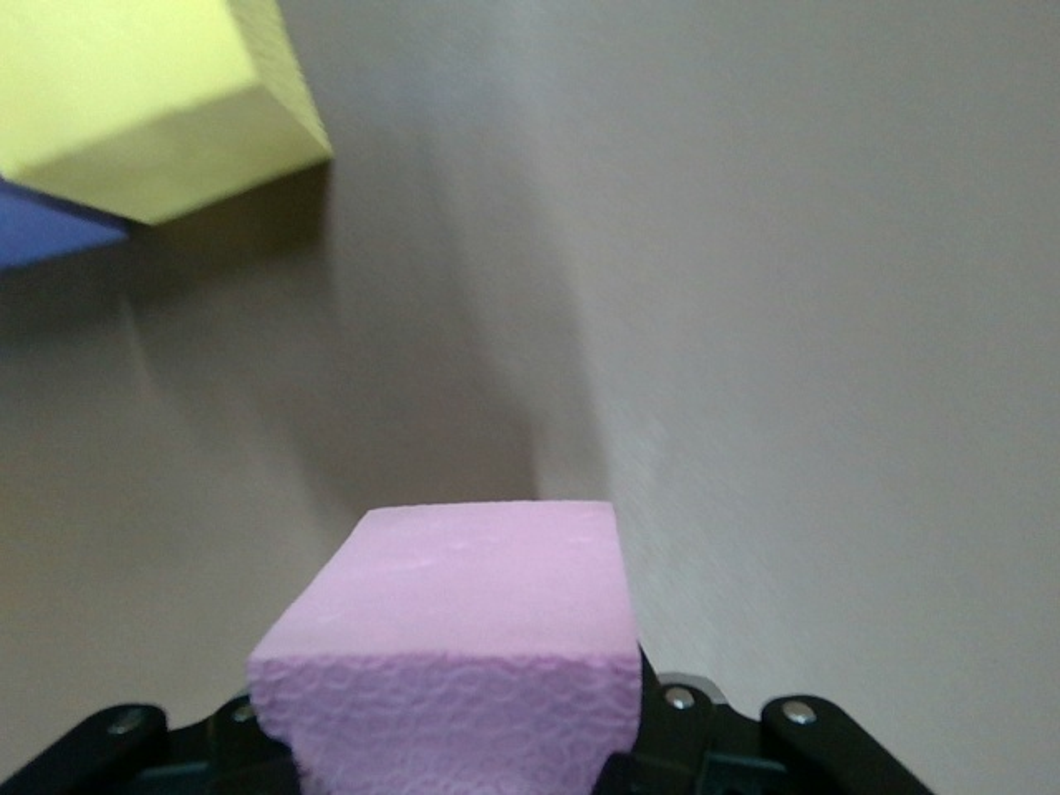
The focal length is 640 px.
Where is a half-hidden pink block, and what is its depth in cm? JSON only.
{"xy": [457, 655], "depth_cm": 9.6}
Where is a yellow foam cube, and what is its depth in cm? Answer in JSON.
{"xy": [149, 108], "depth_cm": 14.7}
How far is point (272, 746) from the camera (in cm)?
10.1
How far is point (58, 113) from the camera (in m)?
0.147
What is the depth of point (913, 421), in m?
0.220
